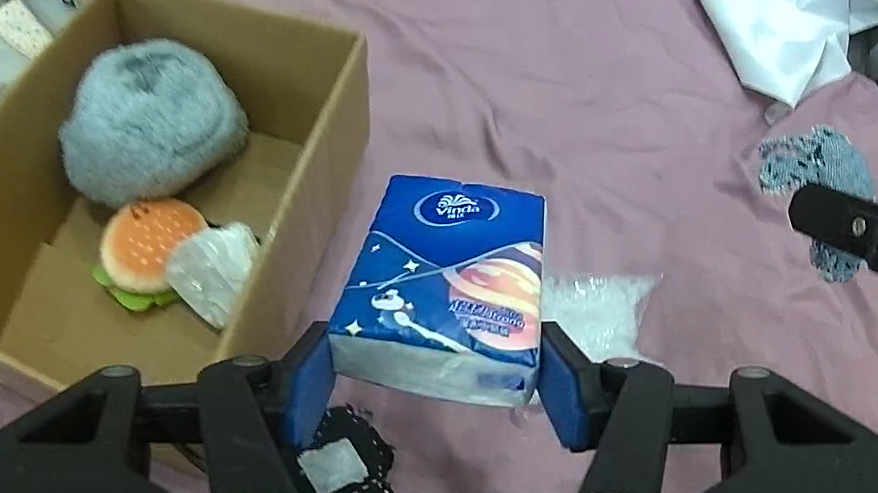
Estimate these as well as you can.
Is the width of the blue tissue pack above 2.6 centimeters? (yes/no)
It may not be in the frame, in which case answer "missing".
Yes.
Where in the image can you see a pink bed? It may not be in the frame, in which case answer "missing".
(526, 42)
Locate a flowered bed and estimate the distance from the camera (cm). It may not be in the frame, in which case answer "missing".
missing
